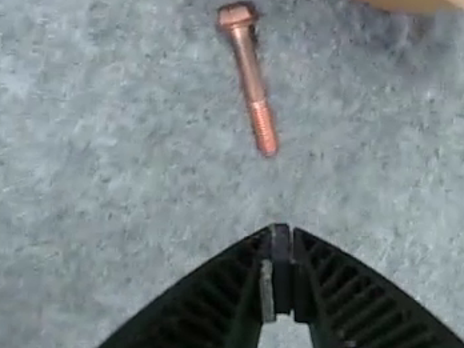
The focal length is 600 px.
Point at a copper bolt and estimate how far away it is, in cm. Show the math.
Location: (236, 18)
Endpoints: (235, 3), (258, 150)
Span in pixels = √((258 − 235)² + (150 − 3)²) = 149 px
Physical span ≈ 7.4 cm
Distance from the camera = focal length × physical span / span in pixels = 600 × 7.4 / 149 = 29.8 cm
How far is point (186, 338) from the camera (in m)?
0.10
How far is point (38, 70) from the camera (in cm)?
26.6
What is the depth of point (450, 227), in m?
0.37
